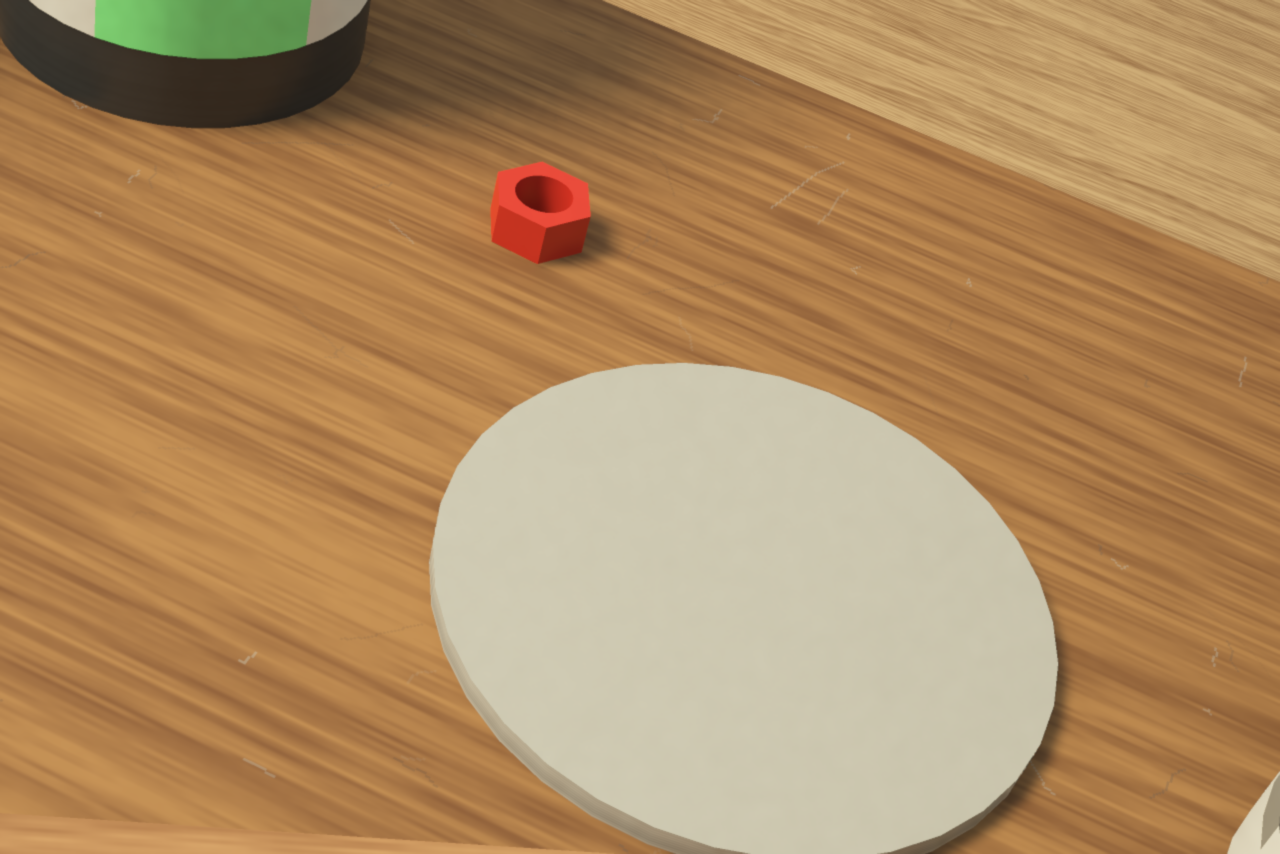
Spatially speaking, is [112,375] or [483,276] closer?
[112,375]

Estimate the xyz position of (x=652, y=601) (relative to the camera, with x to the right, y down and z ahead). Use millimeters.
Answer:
(2, 25, 286)

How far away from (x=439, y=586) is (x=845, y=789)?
6.4 cm

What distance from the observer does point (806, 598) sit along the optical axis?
11.55 inches

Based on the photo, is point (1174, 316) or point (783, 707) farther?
point (1174, 316)

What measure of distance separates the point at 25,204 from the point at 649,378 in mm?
107

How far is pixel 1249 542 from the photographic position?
330 millimetres

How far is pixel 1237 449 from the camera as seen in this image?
1.139 ft

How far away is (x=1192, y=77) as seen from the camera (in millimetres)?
1823

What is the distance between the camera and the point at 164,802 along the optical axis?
250mm

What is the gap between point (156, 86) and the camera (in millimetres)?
341

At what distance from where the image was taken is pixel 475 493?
0.964ft

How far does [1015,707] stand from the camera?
28.7 centimetres

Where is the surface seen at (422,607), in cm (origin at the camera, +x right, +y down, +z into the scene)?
(-3.1, 2.6, 28.2)

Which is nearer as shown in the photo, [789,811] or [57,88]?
[789,811]

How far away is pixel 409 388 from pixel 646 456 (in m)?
0.040
